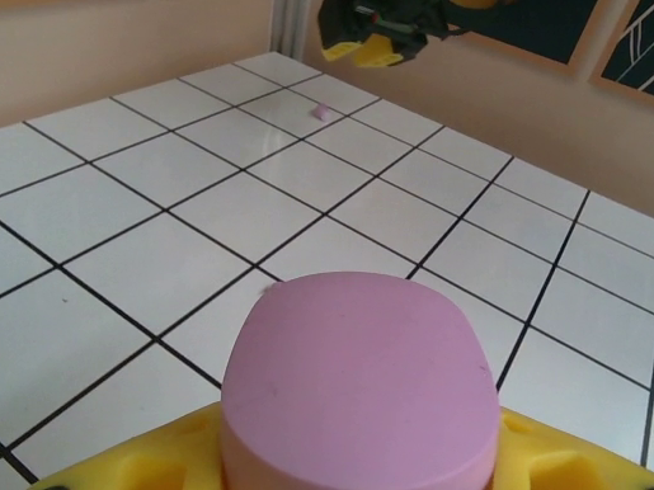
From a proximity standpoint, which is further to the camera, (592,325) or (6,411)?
(592,325)

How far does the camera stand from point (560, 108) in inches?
25.32

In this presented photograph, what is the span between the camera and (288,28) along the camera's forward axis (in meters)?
0.783

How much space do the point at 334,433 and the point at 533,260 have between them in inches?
17.81

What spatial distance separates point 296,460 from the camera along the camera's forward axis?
5.8 centimetres

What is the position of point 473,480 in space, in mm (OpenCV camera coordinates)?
(18, 29, 61)

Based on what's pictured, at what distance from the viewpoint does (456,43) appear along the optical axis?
67.9 cm

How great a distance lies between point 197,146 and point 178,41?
0.665ft

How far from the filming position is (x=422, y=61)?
0.715 meters

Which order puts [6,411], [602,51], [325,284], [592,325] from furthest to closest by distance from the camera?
[602,51] → [592,325] → [6,411] → [325,284]

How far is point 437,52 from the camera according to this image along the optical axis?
27.47 inches

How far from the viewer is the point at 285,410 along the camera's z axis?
64 millimetres

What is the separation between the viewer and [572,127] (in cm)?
64.5

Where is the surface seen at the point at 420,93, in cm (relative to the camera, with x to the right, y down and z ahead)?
(13.8, -22.3, 73.6)

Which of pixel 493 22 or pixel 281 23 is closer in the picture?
pixel 493 22

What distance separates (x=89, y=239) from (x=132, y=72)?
0.294 meters

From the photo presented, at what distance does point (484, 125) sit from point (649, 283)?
1.057 feet

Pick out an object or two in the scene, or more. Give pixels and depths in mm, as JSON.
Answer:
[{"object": "pink case", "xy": [361, 408], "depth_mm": 64}]
